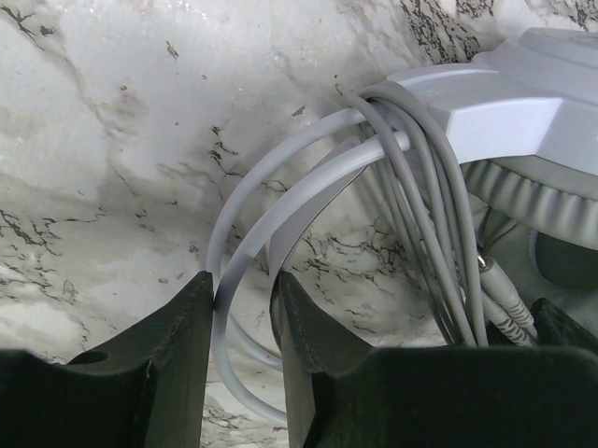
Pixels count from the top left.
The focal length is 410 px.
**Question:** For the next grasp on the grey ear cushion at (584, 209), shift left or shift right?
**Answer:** right

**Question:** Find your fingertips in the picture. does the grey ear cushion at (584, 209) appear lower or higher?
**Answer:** higher

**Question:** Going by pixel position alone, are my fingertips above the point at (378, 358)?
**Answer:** yes

